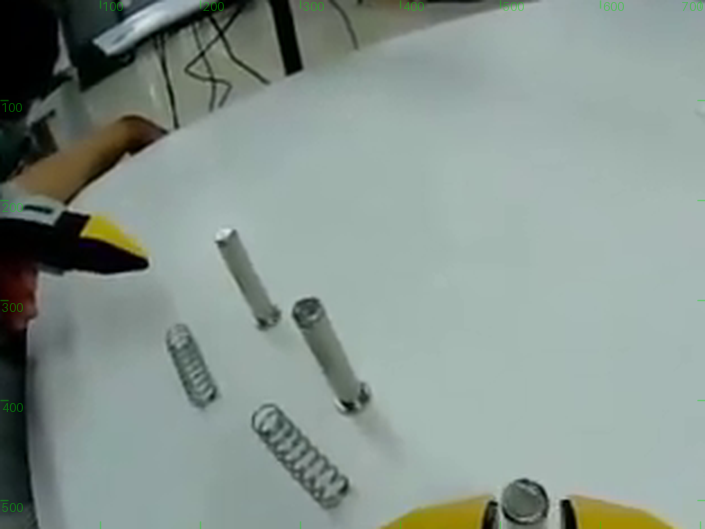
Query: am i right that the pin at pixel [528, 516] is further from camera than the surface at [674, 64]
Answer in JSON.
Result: {"answer": false}
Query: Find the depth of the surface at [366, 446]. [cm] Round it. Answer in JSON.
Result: {"answer_cm": 18}
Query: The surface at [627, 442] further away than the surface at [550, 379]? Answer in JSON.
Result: {"answer": false}
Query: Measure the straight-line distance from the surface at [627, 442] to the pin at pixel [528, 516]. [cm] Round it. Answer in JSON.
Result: {"answer_cm": 7}
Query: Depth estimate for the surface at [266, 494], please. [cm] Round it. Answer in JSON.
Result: {"answer_cm": 18}
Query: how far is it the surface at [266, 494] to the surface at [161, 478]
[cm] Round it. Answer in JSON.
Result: {"answer_cm": 6}
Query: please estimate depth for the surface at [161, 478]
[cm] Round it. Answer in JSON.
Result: {"answer_cm": 20}
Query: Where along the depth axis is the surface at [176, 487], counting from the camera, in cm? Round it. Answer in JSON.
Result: {"answer_cm": 20}
